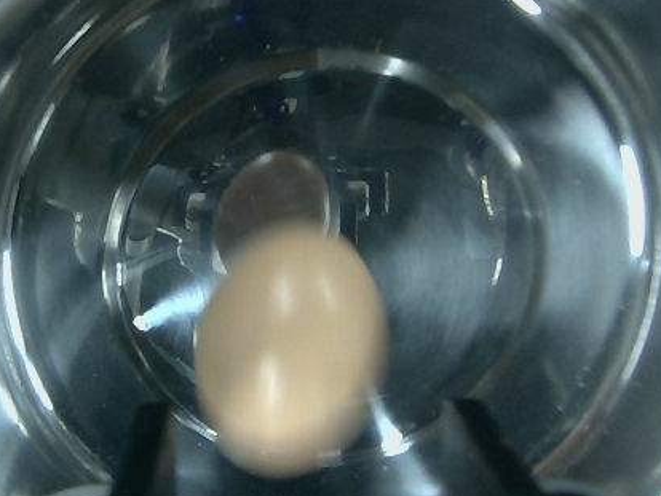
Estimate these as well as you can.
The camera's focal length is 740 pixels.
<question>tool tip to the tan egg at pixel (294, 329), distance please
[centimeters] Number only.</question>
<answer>3</answer>
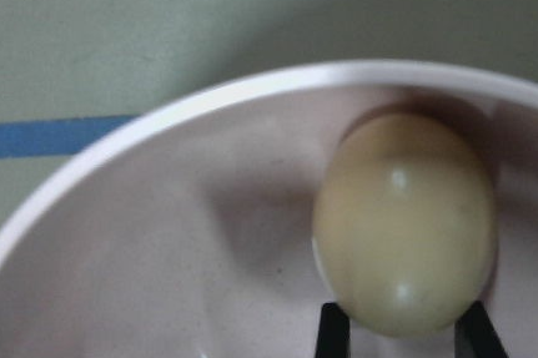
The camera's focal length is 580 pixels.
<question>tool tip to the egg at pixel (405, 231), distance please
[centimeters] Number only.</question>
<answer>5</answer>
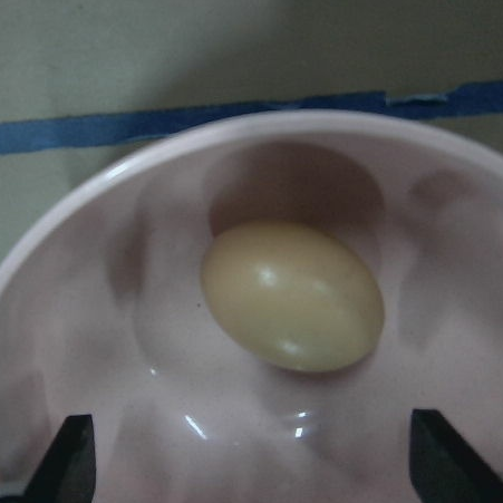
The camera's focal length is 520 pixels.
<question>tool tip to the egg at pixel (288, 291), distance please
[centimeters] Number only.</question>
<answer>5</answer>
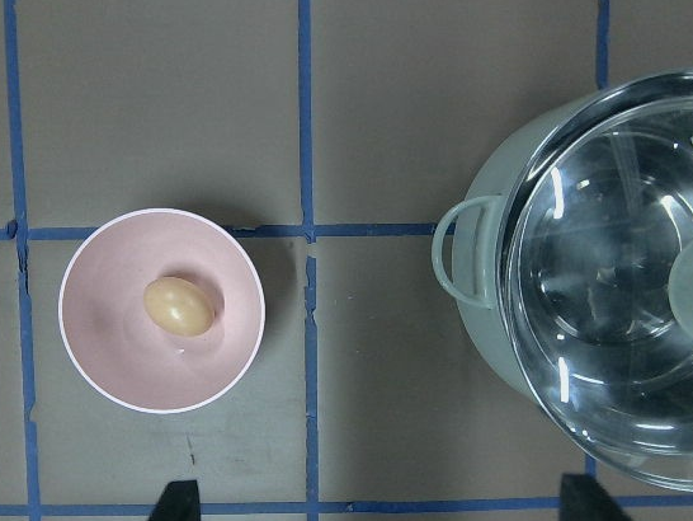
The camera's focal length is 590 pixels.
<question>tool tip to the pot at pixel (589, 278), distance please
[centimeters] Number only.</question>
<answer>36</answer>
